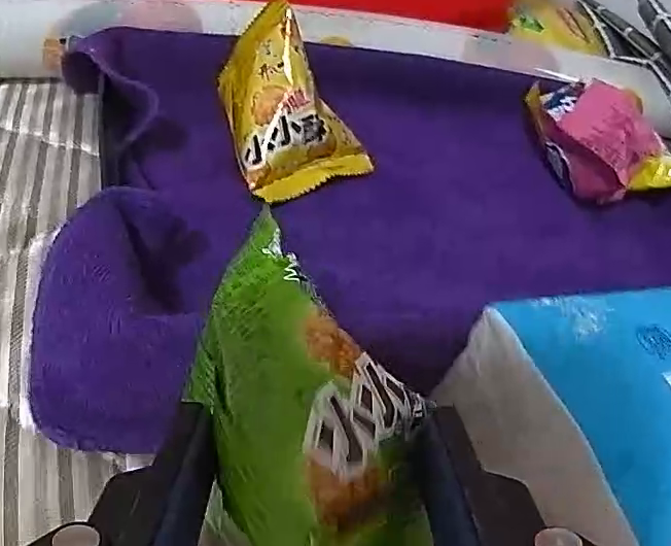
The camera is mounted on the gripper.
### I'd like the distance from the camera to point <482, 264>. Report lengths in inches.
10.9 inches

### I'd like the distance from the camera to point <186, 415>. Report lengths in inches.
4.5 inches

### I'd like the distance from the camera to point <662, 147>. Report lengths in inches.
12.9 inches

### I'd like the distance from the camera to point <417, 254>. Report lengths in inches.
10.6 inches

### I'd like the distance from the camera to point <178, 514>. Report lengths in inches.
3.4 inches

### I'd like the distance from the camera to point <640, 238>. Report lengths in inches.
13.1 inches

